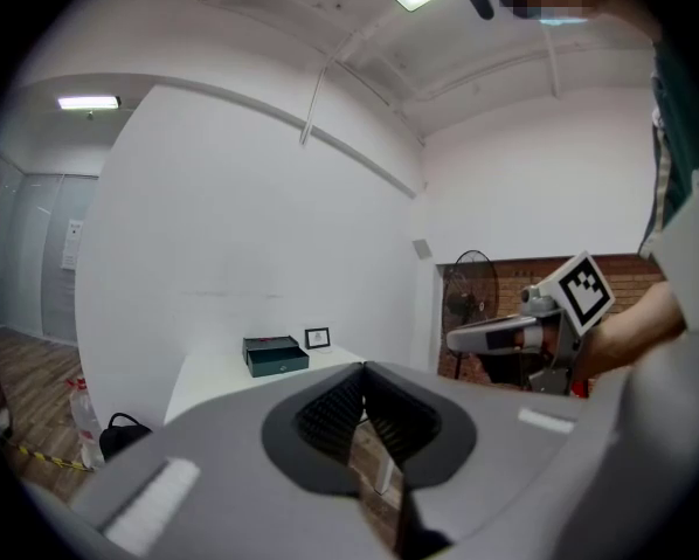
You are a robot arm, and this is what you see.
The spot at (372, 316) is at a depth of 1281 mm.
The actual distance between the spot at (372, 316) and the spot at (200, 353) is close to 1065 mm.
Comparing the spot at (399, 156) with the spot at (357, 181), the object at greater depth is the spot at (399, 156).
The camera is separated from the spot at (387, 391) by 82 mm.
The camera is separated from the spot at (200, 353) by 622 mm.
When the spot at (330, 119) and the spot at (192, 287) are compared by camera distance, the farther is the spot at (330, 119).
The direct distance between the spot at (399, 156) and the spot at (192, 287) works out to 1937 mm.
